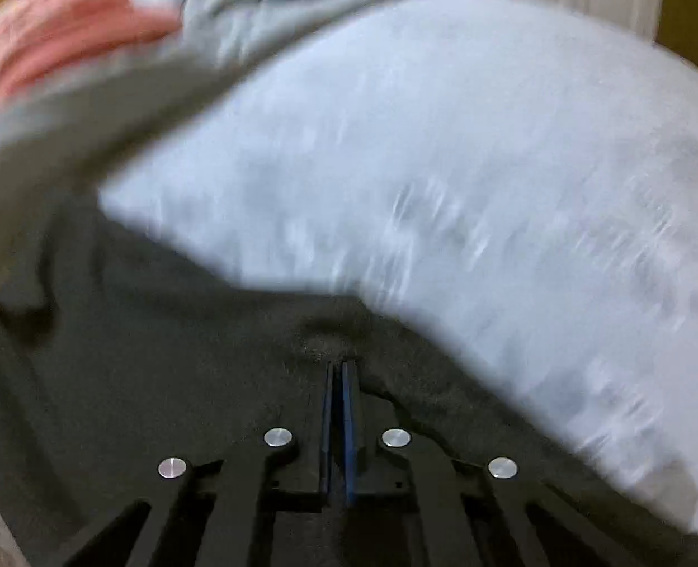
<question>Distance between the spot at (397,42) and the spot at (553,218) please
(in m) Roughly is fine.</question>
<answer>0.43 m.</answer>
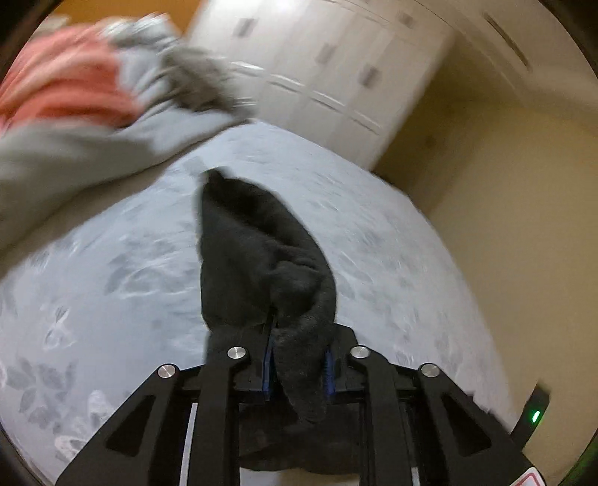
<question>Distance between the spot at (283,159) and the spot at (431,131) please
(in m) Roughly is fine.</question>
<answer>3.83 m.</answer>
